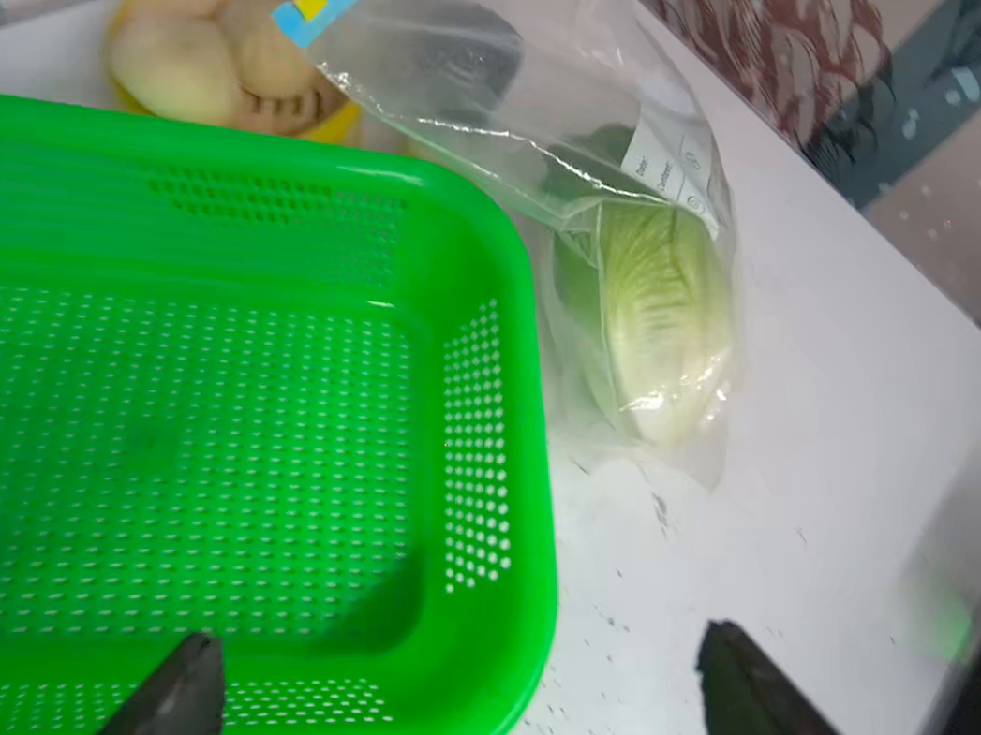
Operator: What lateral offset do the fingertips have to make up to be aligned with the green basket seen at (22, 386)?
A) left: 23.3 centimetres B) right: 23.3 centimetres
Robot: A
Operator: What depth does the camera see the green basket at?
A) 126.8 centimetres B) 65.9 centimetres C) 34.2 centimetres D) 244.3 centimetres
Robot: C
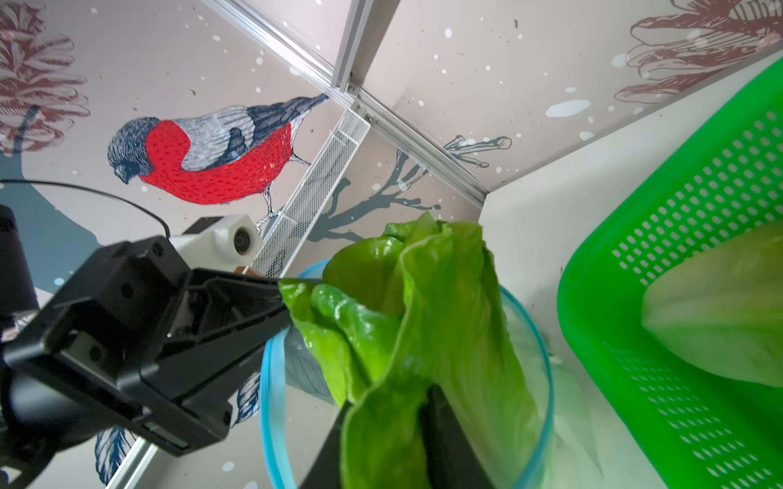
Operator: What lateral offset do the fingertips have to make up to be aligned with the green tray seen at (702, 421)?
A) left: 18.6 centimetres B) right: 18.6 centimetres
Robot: B
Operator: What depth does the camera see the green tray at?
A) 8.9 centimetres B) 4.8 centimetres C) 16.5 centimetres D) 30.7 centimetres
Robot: C
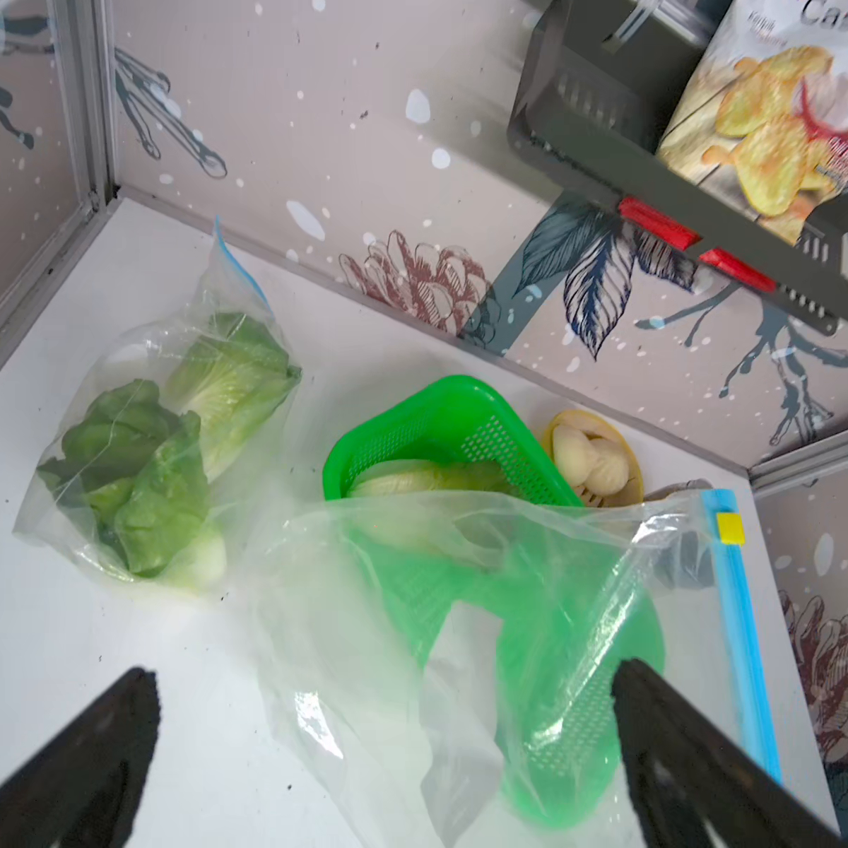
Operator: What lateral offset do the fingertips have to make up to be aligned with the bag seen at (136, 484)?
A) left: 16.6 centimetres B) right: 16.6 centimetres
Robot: A
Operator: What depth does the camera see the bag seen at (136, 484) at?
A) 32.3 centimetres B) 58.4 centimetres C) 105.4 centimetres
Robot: A
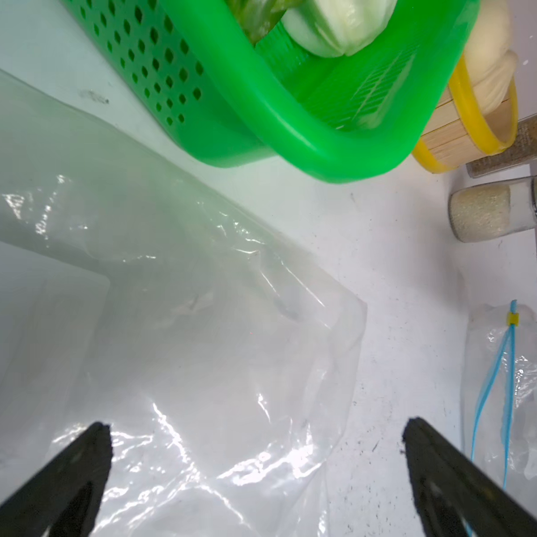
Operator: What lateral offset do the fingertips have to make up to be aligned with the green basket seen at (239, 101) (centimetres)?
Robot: left: 0.4 centimetres
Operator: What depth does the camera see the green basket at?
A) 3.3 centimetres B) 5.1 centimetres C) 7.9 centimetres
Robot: C
